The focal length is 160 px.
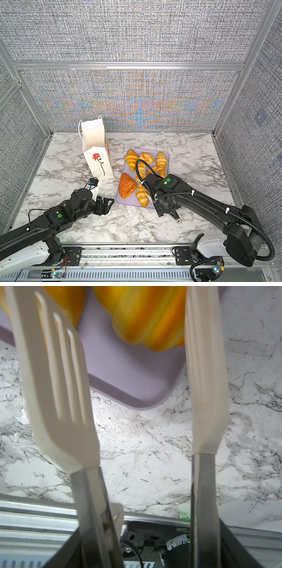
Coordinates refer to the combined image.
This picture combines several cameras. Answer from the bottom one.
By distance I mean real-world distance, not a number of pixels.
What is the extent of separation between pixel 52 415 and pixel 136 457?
5.57 inches

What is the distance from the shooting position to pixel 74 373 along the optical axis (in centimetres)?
8.2

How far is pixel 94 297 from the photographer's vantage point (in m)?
0.130

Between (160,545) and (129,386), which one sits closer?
(129,386)

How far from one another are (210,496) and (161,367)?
122 mm

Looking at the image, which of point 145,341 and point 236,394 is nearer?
point 145,341

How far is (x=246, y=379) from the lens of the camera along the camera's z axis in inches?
6.73

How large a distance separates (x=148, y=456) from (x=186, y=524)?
0.145m

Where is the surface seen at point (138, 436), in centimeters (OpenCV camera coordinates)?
(-0.3, 1.0, 18.7)

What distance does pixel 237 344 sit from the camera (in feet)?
0.510

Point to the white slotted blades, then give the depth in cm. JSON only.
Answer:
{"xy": [57, 383], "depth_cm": 7.1}

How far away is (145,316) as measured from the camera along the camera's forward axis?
101mm

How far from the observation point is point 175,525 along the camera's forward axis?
0.253m

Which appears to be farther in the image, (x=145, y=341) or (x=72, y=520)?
(x=72, y=520)

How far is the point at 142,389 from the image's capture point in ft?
0.534

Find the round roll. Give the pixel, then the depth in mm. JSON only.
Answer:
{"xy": [150, 318], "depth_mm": 102}

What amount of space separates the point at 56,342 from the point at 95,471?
0.059m

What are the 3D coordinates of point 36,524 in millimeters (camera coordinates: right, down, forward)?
(-136, 119, 224)

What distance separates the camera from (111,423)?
17.8 cm
